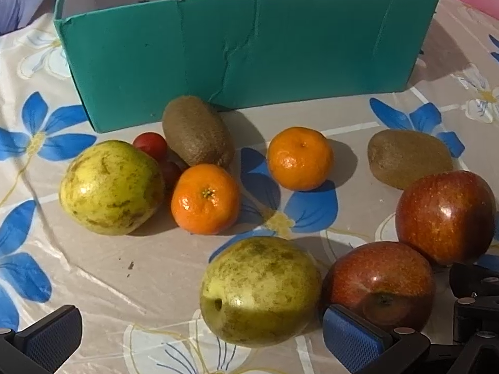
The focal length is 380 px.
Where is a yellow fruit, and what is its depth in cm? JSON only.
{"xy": [111, 189], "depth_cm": 20.5}
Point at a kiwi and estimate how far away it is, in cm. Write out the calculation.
Location: (195, 132)
Edges: (176, 153), (218, 116)
Span in pixels = √((218 − 176)² + (153 − 116)²) = 56 px
True span ≈ 3.8 cm
Depth = focal length × true span / span in pixels = 380 × 3.8 / 56 = 25.8 cm
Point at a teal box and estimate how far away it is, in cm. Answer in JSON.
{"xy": [235, 9], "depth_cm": 20.6}
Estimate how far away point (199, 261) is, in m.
0.24
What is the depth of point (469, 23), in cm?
38.1
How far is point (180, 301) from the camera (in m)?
0.23
